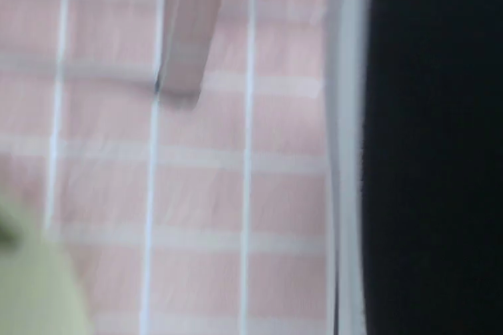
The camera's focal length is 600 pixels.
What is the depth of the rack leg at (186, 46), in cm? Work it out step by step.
Actual span ~ 2.1 cm
Opposite edges: (161, 44), (209, 49)
Span in pixels = sqrt((209 - 161)**2 + (49 - 44)**2) = 48 px
Depth = focal length * actual span / span in pixels = 600 * 2.1 / 48 = 26.2 cm
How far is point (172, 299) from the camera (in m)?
0.286
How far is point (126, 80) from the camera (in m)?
0.303
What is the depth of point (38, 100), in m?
0.295
